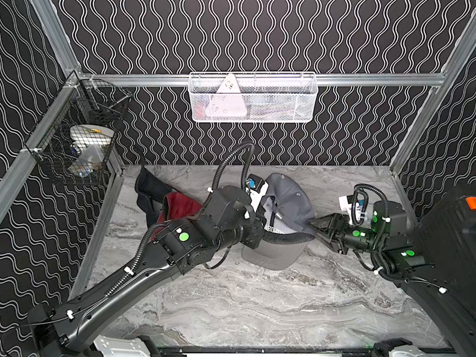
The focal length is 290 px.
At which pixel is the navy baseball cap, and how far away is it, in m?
(151, 190), 1.073 m
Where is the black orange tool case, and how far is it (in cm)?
(464, 232), 76.0 cm
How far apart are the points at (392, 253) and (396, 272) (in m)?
0.038
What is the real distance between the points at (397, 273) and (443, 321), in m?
0.109
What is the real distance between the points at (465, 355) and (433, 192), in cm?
67.2
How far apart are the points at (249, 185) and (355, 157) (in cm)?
82.5
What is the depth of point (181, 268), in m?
0.466
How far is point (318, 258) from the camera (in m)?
0.967
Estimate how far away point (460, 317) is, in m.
0.465
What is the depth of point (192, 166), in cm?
125.3
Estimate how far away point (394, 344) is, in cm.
66.9
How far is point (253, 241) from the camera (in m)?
0.606
